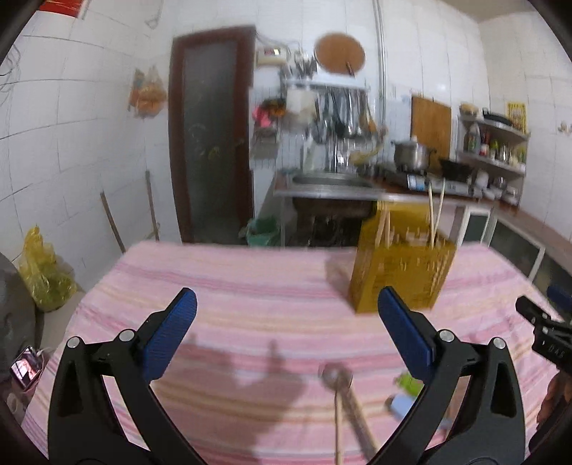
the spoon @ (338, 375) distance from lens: 22.2 centimetres
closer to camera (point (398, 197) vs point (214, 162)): point (398, 197)
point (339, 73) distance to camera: 123.8 centimetres
